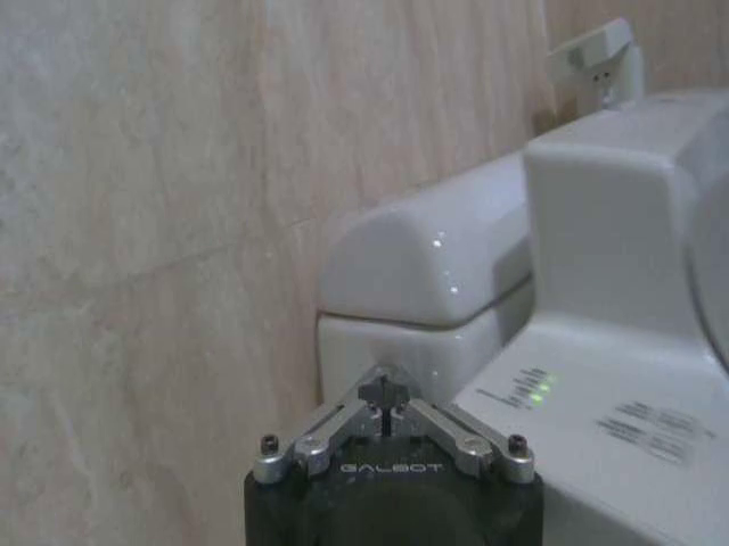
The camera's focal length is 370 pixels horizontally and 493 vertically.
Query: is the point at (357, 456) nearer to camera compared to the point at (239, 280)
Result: yes
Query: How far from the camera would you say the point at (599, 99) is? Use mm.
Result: 672
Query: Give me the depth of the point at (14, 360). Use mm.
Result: 215
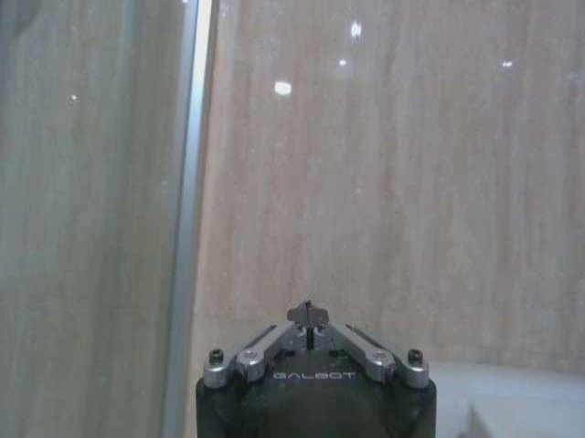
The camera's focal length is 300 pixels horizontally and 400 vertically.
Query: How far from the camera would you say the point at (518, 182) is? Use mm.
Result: 611
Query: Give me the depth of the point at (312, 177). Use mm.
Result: 578
